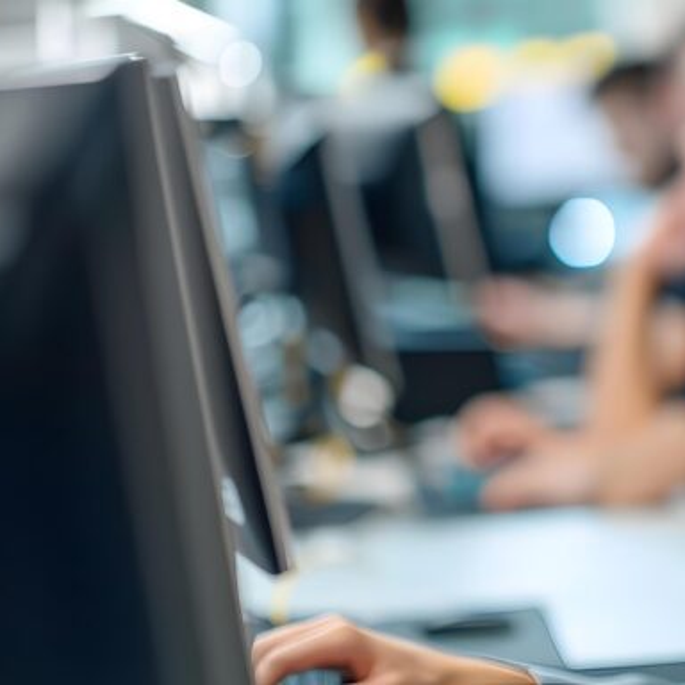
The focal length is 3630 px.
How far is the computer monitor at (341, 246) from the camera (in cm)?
384.0
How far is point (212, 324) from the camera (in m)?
2.11
